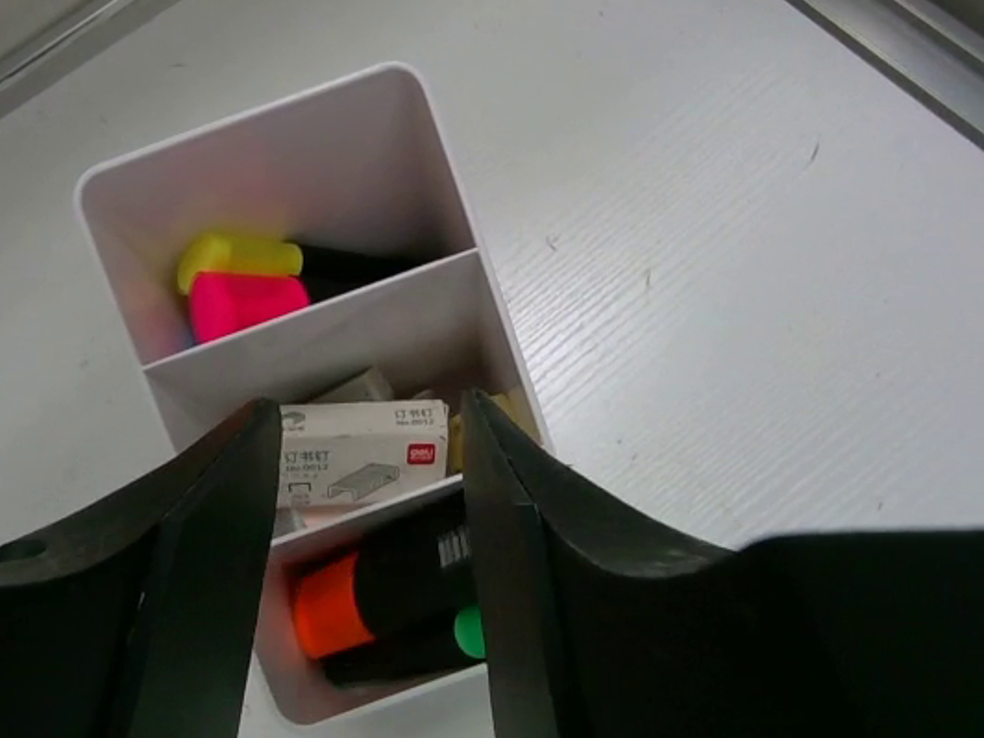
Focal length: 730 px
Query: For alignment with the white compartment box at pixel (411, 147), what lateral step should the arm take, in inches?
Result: right 0.4 in
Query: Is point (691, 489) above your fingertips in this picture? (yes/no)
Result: no
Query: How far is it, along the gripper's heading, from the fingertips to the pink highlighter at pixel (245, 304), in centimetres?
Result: 5.8 cm
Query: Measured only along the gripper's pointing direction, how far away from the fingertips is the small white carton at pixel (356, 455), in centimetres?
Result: 2.9 cm
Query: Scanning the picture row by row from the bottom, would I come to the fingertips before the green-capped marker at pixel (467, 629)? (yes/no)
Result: no
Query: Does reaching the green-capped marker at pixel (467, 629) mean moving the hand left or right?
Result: right
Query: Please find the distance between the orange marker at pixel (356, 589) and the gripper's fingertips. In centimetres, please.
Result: 8.8 cm
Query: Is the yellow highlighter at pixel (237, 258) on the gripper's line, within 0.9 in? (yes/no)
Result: no
